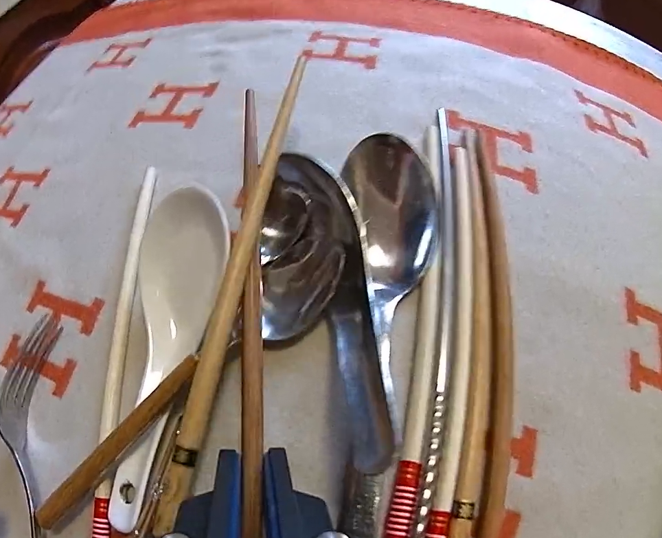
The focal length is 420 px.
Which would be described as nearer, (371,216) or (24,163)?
(371,216)

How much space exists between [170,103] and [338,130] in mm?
103

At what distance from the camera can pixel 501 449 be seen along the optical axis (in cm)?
11.8

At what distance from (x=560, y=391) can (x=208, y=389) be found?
0.399 feet

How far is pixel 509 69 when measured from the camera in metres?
0.231

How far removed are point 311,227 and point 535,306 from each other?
90 millimetres

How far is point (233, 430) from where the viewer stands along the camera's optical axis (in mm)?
127

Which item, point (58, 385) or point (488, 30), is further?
point (488, 30)

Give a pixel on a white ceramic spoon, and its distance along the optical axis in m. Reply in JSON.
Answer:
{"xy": [174, 262], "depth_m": 0.147}

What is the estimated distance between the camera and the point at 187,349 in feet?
0.462

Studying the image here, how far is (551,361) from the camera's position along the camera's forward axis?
5.38 inches

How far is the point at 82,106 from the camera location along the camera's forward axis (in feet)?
0.779

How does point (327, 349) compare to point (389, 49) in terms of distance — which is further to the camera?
point (389, 49)

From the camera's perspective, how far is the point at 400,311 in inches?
5.81

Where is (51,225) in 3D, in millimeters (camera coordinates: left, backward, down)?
(140, -181, -29)

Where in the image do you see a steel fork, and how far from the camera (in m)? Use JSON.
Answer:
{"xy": [18, 387], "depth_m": 0.136}

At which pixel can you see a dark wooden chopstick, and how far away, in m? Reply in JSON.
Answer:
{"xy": [250, 290], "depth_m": 0.135}

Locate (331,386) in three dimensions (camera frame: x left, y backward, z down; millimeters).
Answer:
(-1, -134, 38)

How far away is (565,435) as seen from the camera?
12.3 cm

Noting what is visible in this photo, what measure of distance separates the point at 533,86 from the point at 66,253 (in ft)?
0.911
